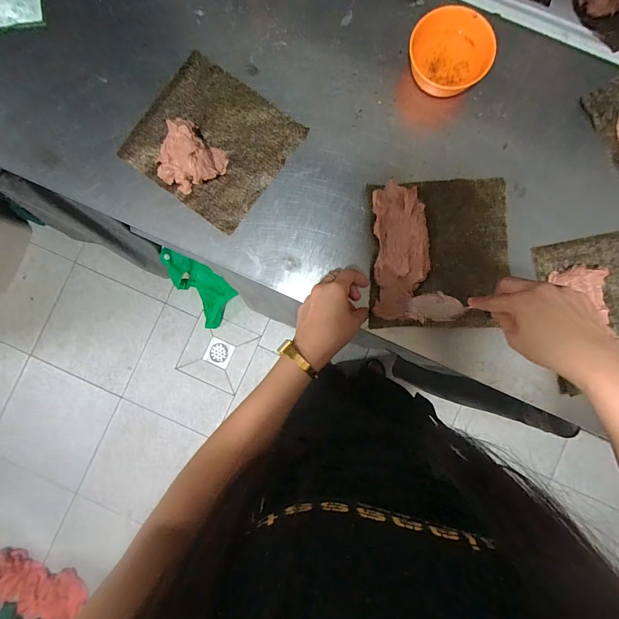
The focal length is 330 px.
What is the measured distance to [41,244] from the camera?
1.259m

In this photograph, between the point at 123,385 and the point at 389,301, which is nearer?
the point at 389,301

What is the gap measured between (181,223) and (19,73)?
0.315 meters

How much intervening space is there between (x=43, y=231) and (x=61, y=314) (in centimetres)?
31.9

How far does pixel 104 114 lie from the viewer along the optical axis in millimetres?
453

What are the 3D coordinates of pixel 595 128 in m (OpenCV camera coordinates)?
(0.393, -0.249, 0.453)

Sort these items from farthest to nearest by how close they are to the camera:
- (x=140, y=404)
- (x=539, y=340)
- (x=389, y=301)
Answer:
(x=140, y=404), (x=389, y=301), (x=539, y=340)

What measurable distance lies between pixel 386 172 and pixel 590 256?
29.9cm

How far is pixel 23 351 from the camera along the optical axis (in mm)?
1261

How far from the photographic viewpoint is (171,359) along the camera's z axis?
127.9 centimetres

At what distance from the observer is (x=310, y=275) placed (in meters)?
0.455

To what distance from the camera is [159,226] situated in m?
0.456

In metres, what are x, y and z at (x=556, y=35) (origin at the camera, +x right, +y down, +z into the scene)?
(0.343, -0.381, 0.459)

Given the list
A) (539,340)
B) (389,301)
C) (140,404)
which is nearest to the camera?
(539,340)

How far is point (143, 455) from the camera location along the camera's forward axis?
1239 millimetres

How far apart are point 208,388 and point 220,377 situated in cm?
5.9

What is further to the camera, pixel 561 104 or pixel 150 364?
pixel 150 364

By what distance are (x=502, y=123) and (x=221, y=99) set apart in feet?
1.289

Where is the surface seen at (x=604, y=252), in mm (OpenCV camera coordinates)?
(400, -77, 447)

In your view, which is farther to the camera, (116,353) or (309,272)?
(116,353)

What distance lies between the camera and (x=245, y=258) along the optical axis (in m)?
0.453

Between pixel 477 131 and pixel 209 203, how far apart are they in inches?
15.16

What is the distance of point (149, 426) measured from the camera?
1248mm
